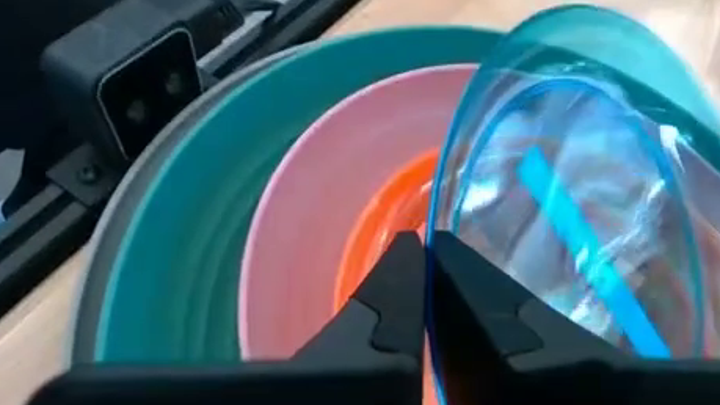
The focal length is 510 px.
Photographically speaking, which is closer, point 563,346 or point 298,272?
point 563,346

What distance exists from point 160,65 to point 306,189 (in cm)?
7.0

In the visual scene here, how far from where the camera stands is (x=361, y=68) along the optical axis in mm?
208

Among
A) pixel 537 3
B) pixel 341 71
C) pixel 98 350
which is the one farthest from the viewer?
pixel 537 3

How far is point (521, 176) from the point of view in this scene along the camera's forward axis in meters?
0.148

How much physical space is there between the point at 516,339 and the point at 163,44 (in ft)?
0.525

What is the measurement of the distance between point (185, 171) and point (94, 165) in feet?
0.165

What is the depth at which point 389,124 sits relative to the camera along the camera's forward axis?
191mm

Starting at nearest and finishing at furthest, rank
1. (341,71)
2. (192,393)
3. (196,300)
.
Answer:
(192,393)
(196,300)
(341,71)

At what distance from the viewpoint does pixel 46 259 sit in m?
0.184

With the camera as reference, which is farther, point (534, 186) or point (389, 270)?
point (534, 186)

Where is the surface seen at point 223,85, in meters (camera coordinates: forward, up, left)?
(0.199, 0.046, 0.053)

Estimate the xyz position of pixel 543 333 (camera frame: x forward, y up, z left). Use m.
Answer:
(0.064, -0.016, -0.023)

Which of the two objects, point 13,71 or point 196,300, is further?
point 13,71

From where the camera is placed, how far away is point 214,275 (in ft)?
0.563

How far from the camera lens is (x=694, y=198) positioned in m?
0.190

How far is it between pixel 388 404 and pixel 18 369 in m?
0.177

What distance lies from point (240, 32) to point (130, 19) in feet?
0.221

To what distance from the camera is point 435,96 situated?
7.85 inches

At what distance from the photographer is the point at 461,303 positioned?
0.076 metres

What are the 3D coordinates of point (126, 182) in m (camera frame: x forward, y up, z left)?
(0.180, 0.007, 0.082)

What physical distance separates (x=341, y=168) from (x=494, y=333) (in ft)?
0.392

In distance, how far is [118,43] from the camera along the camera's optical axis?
0.167 meters
